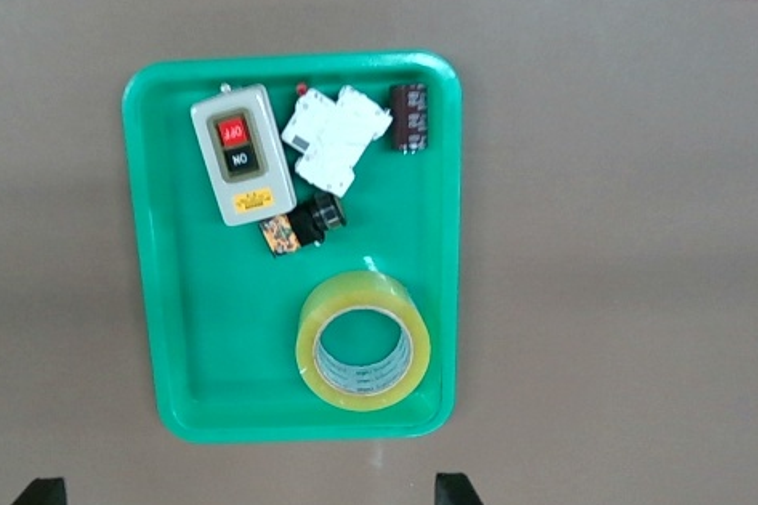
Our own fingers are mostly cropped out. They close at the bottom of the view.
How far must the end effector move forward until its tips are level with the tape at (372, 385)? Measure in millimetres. 365 mm
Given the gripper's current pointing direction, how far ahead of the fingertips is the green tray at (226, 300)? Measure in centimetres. 38.9 cm
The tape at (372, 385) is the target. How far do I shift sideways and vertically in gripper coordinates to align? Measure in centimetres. right 7.8 cm / down 8.5 cm
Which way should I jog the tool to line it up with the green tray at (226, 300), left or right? left
